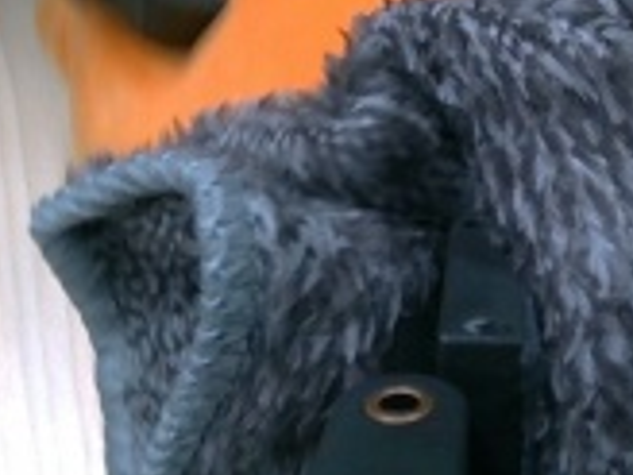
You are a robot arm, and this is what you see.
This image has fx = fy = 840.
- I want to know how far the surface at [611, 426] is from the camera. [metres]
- Depth: 0.074 metres.
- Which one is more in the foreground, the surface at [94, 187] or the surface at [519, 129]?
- I'd say the surface at [519, 129].
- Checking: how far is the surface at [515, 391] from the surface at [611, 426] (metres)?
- Just about 0.011 metres.
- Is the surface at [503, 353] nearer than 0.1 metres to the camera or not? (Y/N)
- Y
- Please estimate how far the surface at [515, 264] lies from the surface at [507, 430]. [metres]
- That's roughly 0.018 metres.
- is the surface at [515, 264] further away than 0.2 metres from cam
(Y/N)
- N
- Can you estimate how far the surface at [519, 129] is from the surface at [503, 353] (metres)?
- I'd say 0.026 metres.
